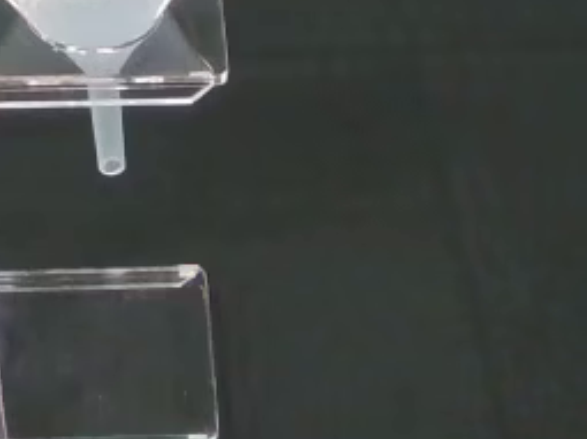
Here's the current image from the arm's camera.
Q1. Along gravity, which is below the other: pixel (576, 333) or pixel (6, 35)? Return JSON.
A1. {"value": "pixel (576, 333)"}

